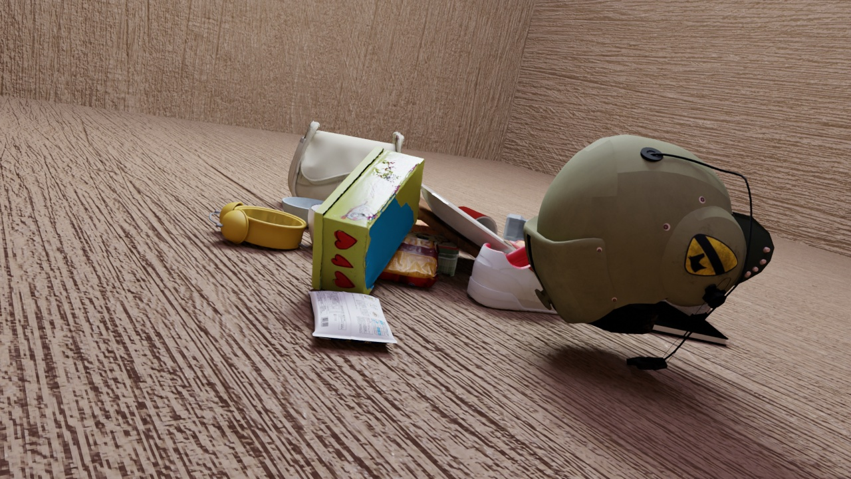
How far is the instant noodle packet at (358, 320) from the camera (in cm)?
68.7
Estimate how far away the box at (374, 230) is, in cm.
83.8
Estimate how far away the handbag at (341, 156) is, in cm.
126.0
